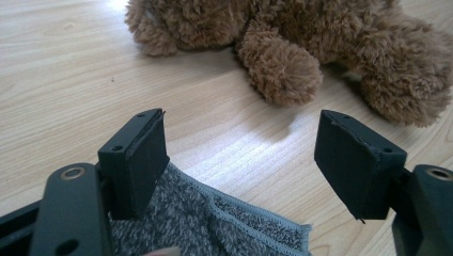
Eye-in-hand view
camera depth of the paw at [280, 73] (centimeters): 18.4
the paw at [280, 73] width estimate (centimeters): 5.3
